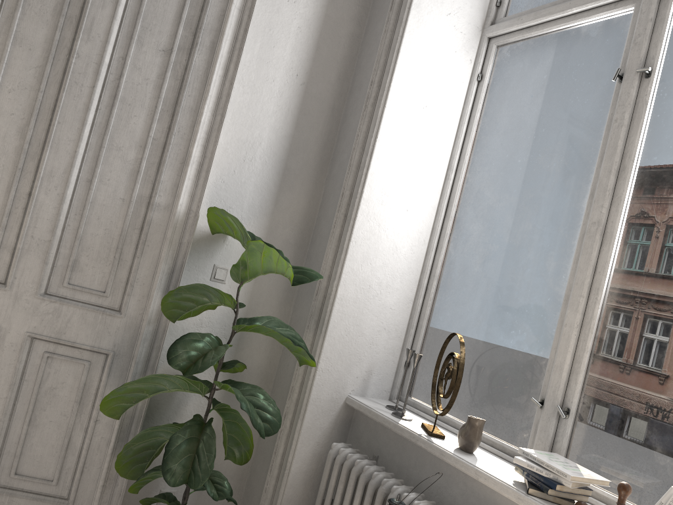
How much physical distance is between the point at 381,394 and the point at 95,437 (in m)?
1.33

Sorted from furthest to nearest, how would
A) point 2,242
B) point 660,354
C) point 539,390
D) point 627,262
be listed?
point 2,242, point 539,390, point 627,262, point 660,354

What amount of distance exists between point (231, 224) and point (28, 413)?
1205 millimetres

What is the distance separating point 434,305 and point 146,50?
1793 millimetres

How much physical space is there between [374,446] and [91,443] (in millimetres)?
1255

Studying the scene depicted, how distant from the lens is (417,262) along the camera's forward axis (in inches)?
115

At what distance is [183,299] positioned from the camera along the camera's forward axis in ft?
8.25

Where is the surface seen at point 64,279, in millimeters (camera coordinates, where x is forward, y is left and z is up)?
(2569, 1201, -98)

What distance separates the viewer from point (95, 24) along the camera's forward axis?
8.43 feet

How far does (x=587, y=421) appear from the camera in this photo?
2.08 m

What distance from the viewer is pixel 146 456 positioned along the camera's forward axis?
250cm

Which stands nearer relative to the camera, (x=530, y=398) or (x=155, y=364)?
(x=530, y=398)

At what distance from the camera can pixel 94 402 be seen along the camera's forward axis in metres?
2.59

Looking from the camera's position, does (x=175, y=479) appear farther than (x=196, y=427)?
No

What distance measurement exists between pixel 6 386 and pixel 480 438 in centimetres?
200

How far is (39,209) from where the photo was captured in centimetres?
253

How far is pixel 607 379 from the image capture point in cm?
206

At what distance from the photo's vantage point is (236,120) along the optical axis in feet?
8.94

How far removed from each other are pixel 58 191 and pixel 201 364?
42.1 inches

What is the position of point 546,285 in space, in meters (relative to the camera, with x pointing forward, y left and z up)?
(2.36, -0.85, -0.11)

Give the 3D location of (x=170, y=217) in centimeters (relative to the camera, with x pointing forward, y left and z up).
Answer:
(261, 74, 18)

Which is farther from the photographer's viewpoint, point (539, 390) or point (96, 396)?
point (96, 396)

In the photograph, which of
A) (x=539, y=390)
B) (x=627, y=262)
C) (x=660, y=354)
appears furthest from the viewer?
(x=539, y=390)
